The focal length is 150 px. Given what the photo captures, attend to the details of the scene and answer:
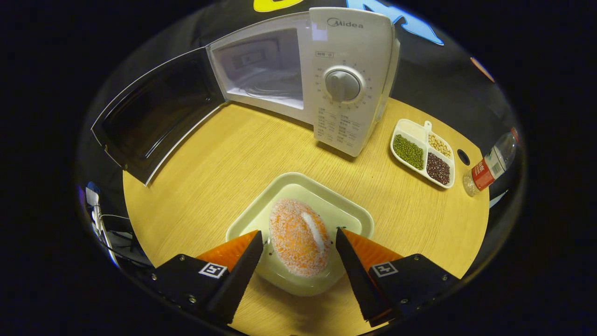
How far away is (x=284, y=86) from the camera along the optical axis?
27.5 centimetres

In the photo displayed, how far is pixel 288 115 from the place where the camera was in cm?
25.5

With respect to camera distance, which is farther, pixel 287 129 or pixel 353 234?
pixel 287 129

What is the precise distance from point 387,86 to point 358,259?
0.192 metres

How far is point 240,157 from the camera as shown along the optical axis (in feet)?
0.773

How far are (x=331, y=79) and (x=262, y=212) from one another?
0.632 ft

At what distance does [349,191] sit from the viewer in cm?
19.0

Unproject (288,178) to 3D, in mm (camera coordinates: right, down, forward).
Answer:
(-14, 12, 204)

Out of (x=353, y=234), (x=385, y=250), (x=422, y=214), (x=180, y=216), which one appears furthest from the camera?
(x=180, y=216)

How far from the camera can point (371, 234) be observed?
14.8cm

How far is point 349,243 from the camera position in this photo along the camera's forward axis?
11.0cm

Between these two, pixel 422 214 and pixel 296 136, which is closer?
pixel 422 214

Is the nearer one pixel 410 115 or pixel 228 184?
pixel 228 184

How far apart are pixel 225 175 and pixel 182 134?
0.669 feet

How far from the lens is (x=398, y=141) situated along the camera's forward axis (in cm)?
22.6

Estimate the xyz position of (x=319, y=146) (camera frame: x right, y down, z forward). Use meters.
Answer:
(0.033, -0.045, 0.236)

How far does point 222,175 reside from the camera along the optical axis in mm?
217

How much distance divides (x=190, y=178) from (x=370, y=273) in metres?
0.294

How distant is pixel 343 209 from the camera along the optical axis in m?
0.177

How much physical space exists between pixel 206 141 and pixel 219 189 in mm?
147

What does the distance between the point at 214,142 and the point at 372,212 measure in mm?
315

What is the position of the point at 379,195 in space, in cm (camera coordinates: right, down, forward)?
(11.1, 3.8, 18.2)

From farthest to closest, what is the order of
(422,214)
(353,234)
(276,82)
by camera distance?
(276,82)
(422,214)
(353,234)
